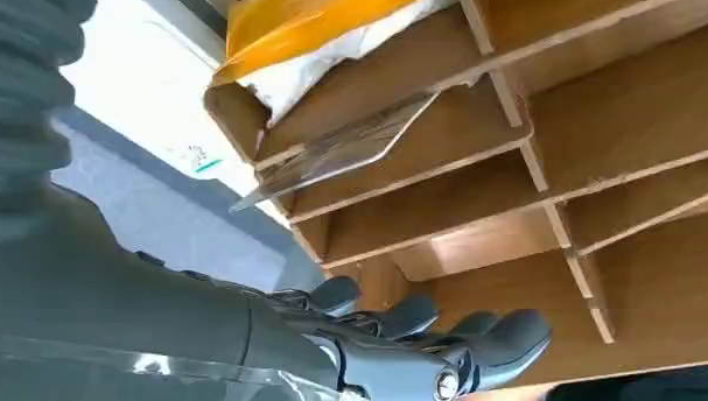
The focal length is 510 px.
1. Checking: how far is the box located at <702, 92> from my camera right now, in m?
I'd estimate 0.154 m.
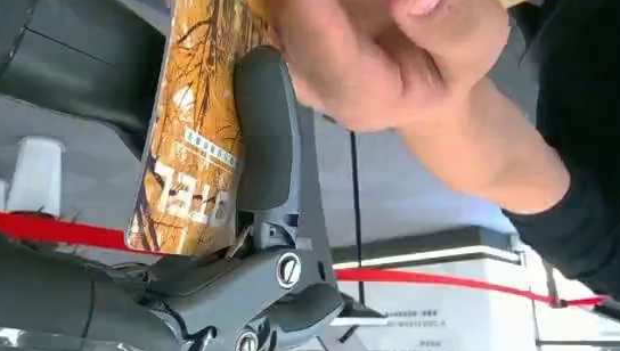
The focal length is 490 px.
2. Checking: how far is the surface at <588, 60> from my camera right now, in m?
I'd estimate 0.729 m.
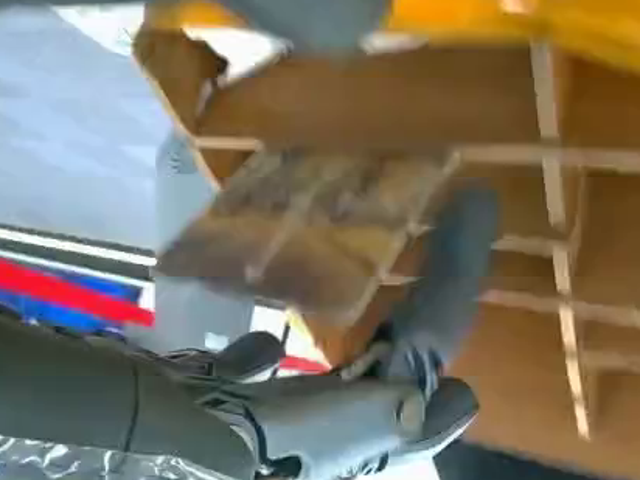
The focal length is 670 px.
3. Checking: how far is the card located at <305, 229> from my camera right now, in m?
I'd estimate 0.144 m.
